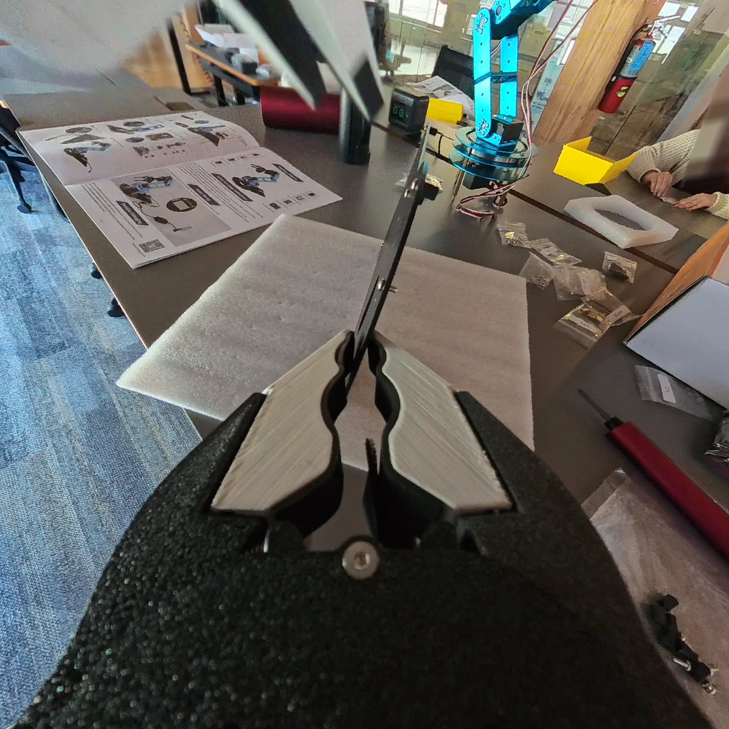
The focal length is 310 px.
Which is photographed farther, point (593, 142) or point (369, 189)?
point (593, 142)

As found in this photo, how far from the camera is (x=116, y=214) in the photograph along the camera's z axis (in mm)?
361

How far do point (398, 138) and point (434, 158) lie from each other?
4.33 inches

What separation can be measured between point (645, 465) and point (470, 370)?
140mm

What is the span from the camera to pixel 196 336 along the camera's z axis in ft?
0.856

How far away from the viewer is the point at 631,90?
2.757 meters

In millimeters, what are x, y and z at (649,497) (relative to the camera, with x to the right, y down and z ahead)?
(205, 95, 220)

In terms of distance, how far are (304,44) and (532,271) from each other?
354 mm

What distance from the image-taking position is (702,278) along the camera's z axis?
249 millimetres

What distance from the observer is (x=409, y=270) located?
35.0 centimetres

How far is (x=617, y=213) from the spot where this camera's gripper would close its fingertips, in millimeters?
613

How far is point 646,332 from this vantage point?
0.964 feet

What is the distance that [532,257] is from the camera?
37.8cm

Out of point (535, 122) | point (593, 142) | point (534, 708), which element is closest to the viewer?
point (534, 708)

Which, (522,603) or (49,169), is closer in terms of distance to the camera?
(522,603)

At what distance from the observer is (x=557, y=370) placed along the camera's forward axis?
0.285 metres

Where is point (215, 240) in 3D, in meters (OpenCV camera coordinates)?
(-0.172, -0.143, 0.353)

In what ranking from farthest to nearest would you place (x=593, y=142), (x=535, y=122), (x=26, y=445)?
(x=535, y=122)
(x=593, y=142)
(x=26, y=445)

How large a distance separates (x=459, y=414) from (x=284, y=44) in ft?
0.425

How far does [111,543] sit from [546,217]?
1545 millimetres

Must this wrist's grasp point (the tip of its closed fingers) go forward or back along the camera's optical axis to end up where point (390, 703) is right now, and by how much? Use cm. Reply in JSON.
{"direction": "back", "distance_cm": 11.4}

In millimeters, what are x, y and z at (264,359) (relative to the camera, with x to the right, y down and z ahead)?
(-83, -4, 254)

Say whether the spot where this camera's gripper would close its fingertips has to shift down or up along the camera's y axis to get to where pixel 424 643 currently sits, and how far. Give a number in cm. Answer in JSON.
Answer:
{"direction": "down", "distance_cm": 5.4}

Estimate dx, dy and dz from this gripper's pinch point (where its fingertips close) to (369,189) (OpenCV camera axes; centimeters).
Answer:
(0.9, -25.7, 32.3)

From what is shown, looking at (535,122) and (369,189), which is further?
(535,122)

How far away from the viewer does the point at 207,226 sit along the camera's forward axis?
36.7 cm

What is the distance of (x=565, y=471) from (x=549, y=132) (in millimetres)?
2760
